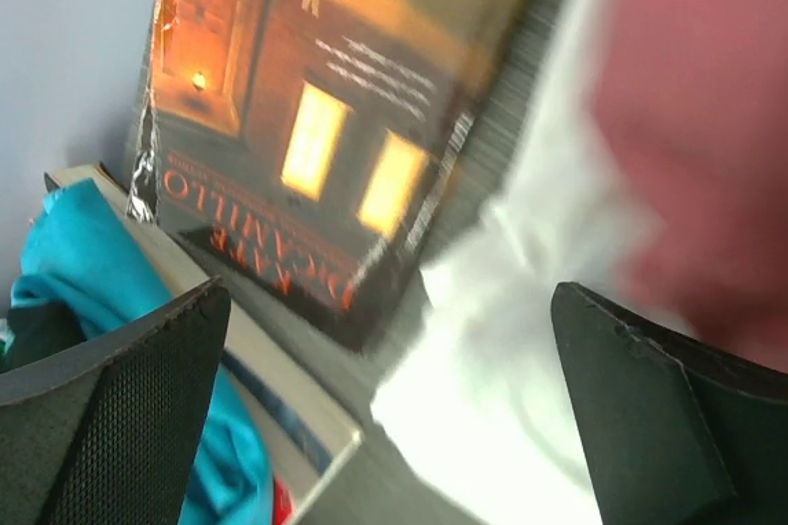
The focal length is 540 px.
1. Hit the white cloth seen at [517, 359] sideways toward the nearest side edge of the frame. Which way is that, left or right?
right
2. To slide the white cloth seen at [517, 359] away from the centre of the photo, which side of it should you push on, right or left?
left
